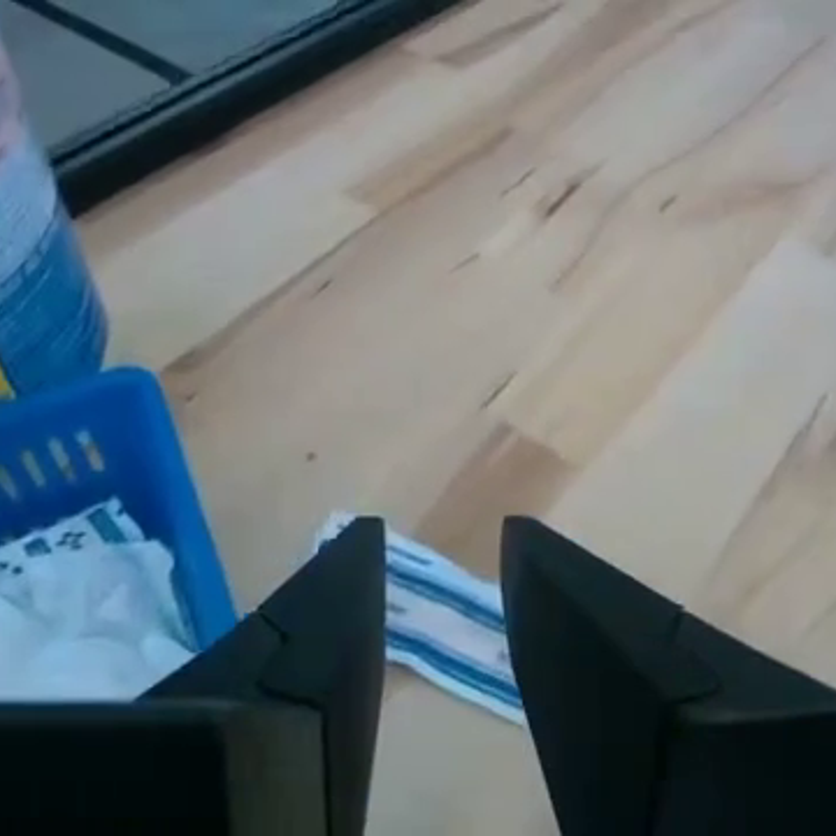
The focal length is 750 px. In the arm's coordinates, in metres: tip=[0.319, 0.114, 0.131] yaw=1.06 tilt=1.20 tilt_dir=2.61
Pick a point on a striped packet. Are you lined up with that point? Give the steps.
Striped packet: pixel (442, 632)
Where the gripper would land if it went straight down: (403, 823)
Error right in the picture ≈ 0.011 m
Error up in the picture ≈ 0.045 m
Picture right, in the arm's axes = (cos(yaw), sin(yaw)) = (cos(1.06), sin(1.06)) = (0.489, 0.872)
Picture up, in the arm's axes = (-sin(yaw), cos(yaw)) = (-0.872, 0.489)
Move = error right × picture right + error up × picture up = 0.011 × (0.489, 0.872) + 0.045 × (-0.872, 0.489) = (-0.034, 0.032) m
Target = tip + move = (0.319, 0.114) + (-0.034, 0.032) = (0.285, 0.146) m
Length of the move = √((-0.034)² + 0.032²) = 0.047 m
Lined up (within 0.02 m)? 0.047 ≥ 0.02, so no
